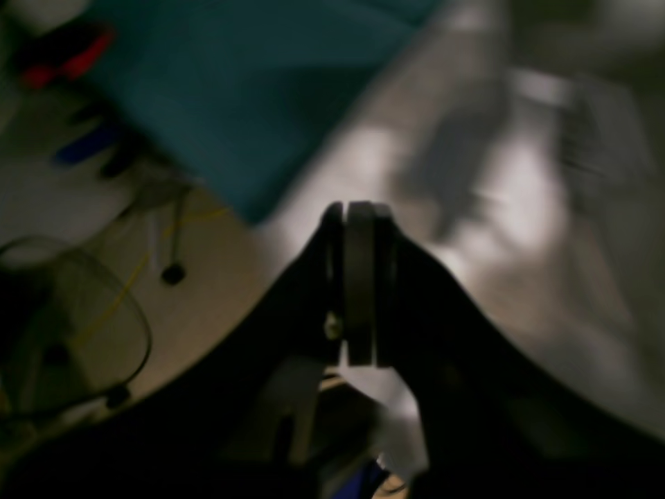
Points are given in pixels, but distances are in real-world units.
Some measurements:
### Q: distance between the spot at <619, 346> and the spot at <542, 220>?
around 6.1 centimetres

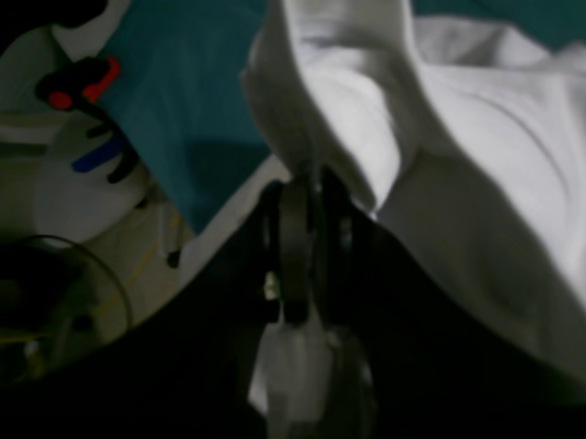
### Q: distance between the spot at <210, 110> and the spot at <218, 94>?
around 1.4 centimetres

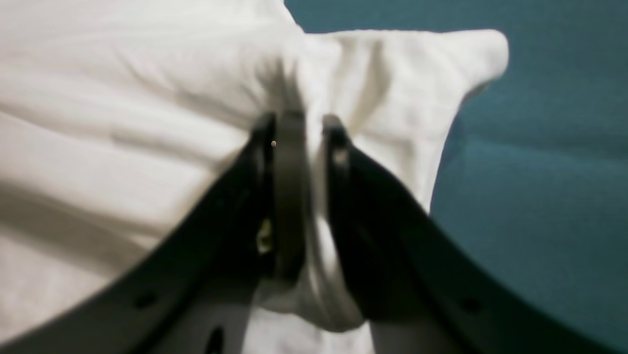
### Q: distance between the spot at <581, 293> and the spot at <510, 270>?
around 3.0 centimetres

